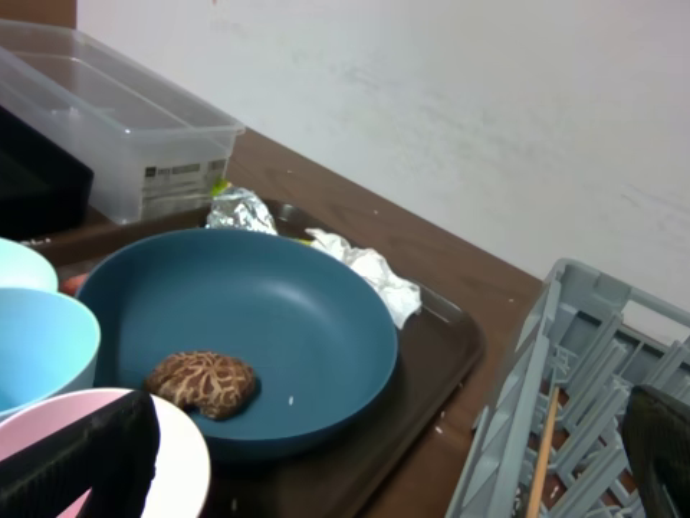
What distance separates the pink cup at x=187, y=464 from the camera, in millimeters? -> approximately 174 millimeters
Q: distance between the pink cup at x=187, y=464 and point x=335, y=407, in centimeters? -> approximately 15 centimeters
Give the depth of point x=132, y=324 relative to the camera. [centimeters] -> approximately 33 centimeters
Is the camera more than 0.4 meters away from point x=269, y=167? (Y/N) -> Y
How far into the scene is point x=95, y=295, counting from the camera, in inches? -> approximately 12 inches
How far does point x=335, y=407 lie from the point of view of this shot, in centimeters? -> approximately 32 centimeters
